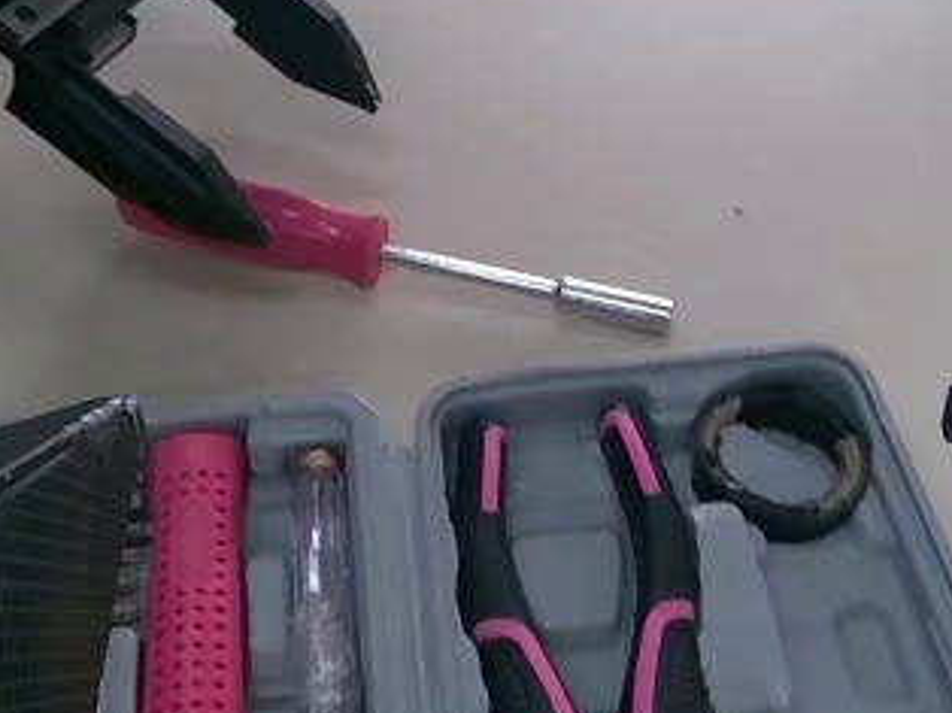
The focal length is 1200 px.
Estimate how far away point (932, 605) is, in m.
0.266
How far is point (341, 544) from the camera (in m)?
0.282
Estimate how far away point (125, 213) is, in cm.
37.3
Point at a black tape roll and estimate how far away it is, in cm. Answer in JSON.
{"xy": [795, 411], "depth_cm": 30.6}
